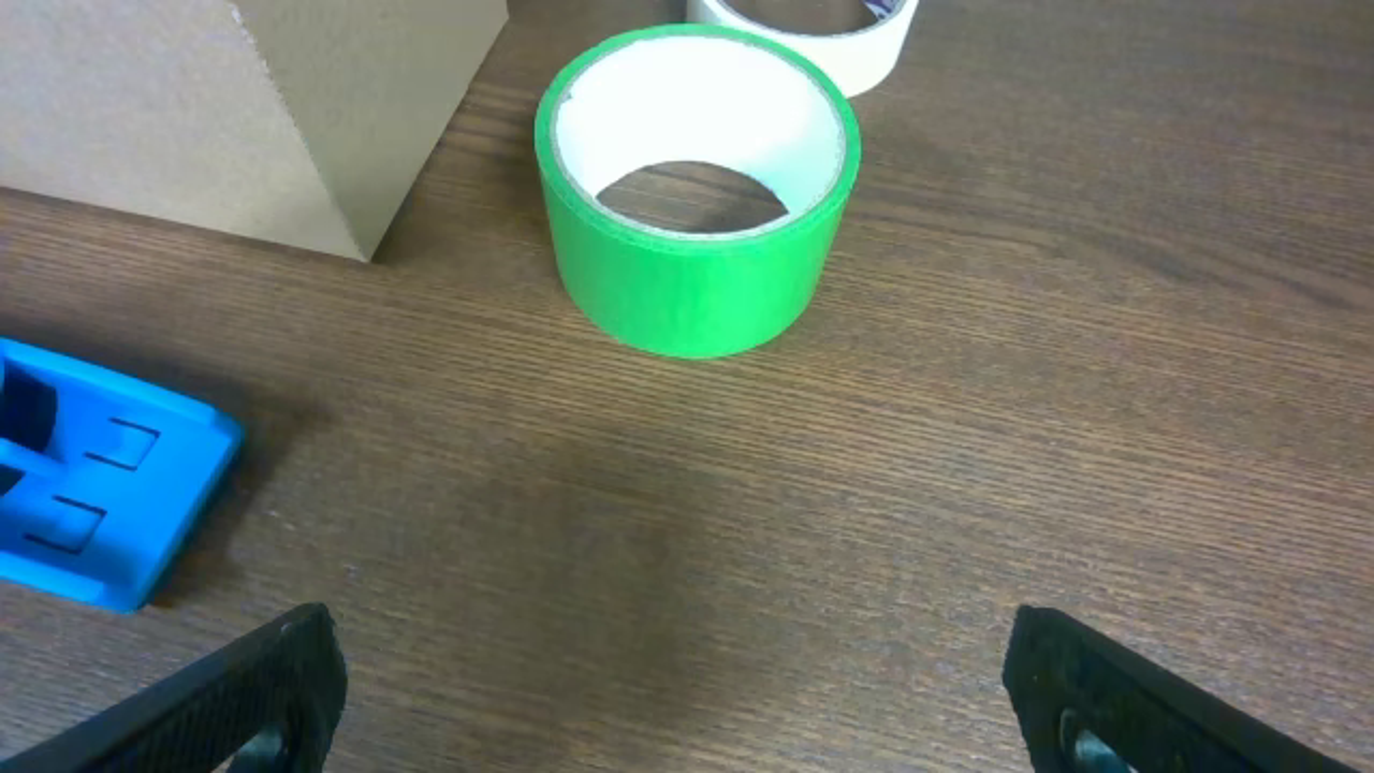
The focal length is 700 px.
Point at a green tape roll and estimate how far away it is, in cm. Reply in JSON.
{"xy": [696, 192], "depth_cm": 24.6}
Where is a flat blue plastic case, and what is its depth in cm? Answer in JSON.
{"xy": [86, 494], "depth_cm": 17.6}
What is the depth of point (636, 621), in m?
0.177
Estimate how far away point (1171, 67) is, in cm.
29.0
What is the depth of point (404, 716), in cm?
16.5
